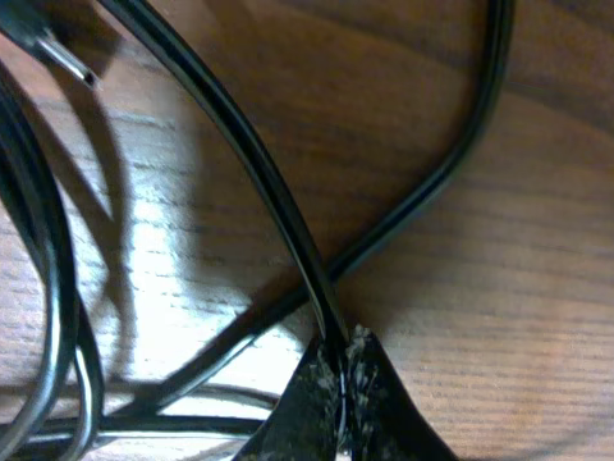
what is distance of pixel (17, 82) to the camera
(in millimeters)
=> 72
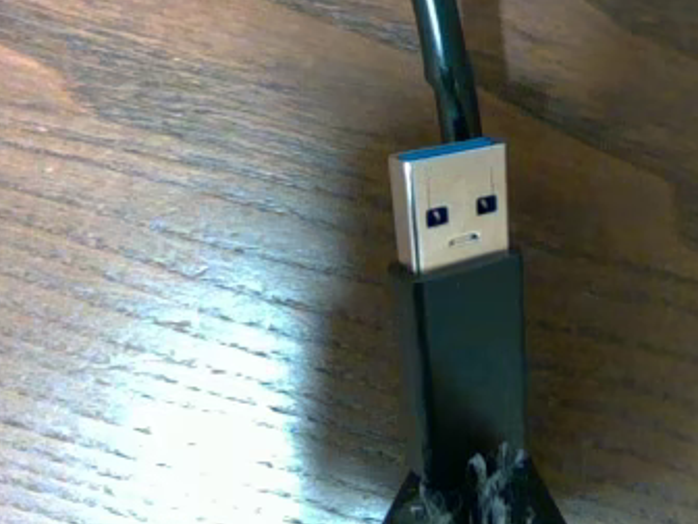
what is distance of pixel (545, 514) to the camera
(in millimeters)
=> 69
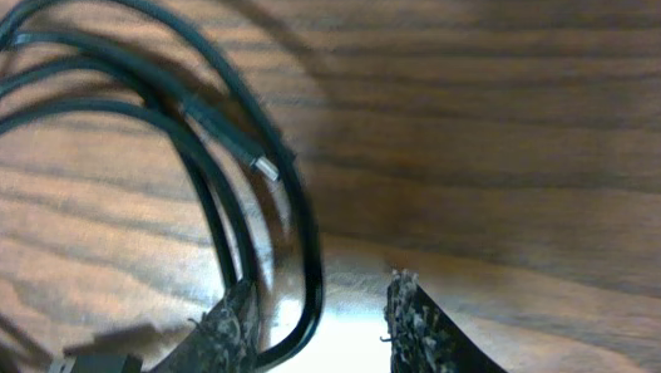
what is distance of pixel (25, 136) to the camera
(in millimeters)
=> 121
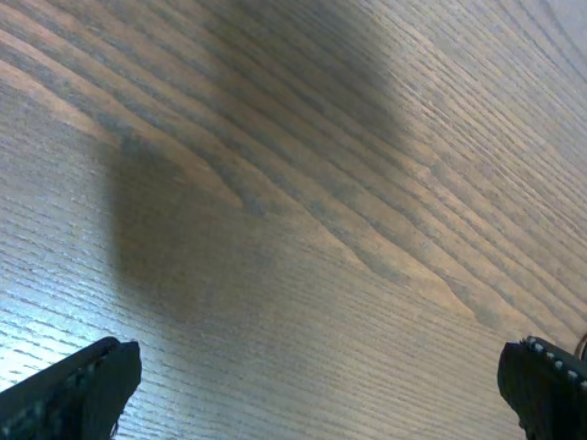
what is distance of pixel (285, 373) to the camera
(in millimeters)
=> 201
